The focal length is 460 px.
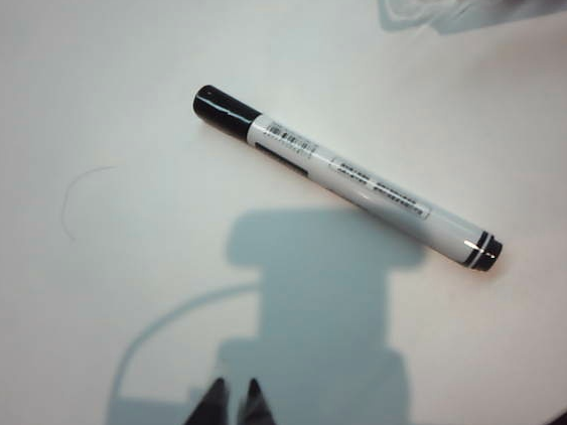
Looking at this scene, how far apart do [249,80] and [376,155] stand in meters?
0.070

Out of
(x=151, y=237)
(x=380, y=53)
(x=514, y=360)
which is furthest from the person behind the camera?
(x=151, y=237)

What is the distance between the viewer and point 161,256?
21.9 centimetres

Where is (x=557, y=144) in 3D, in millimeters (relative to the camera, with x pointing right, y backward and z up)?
(106, -179, 26)

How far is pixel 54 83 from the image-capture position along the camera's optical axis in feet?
0.800

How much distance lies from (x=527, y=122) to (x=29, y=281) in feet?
0.802

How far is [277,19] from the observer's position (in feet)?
0.703

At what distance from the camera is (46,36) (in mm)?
248

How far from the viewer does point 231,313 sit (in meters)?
0.207

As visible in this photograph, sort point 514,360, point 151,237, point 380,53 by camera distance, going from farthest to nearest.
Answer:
point 151,237 > point 380,53 > point 514,360

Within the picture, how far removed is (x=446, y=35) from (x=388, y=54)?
0.080 ft

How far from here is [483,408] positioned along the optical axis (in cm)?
17.8

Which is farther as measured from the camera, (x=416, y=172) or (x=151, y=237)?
(x=151, y=237)

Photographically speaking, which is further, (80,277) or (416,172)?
(80,277)

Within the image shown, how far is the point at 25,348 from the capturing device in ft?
0.765

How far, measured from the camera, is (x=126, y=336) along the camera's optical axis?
219mm

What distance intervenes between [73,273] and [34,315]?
3.1 centimetres

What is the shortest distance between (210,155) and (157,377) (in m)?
0.107

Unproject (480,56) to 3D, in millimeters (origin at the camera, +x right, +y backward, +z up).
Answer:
(81, -190, 64)

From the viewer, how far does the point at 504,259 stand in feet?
0.592

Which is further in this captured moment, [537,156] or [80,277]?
[80,277]

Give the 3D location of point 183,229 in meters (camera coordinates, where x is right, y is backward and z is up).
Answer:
(-0.047, -0.217, -0.008)

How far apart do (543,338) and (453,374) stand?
3.6 centimetres
